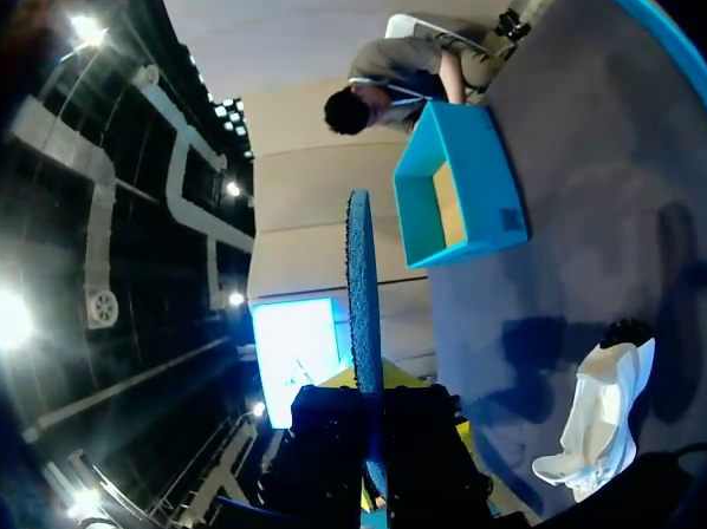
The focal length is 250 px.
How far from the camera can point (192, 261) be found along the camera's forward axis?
4.304m

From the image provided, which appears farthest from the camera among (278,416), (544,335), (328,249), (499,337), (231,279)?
(231,279)

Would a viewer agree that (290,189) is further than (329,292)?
Yes

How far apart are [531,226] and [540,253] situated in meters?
0.053

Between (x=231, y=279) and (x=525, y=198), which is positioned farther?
(x=231, y=279)

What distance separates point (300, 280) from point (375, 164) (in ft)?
4.407

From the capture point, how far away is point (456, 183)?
369 millimetres

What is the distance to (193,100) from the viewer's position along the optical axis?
319.9 centimetres

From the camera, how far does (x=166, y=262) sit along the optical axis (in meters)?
3.534

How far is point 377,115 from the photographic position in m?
0.885

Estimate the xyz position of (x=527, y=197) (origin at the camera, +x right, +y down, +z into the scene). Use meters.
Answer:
(0.310, -0.124, 0.357)

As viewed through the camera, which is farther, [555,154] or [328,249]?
[328,249]

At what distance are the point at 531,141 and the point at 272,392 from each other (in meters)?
2.079

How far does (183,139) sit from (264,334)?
4.477 metres

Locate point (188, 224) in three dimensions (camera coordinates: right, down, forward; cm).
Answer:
(-329.4, -79.5, 413.0)

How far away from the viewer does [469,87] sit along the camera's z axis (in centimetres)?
74.1

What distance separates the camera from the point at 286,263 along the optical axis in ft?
6.886

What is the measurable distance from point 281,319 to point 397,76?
174.0cm

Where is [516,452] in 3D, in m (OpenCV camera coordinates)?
(0.374, 0.450, 0.366)

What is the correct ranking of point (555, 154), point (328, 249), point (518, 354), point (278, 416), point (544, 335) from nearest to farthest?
1. point (555, 154)
2. point (544, 335)
3. point (518, 354)
4. point (278, 416)
5. point (328, 249)

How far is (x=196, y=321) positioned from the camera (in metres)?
4.180

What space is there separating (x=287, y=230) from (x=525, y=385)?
2.260 m

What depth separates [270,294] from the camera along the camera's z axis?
1.924 metres
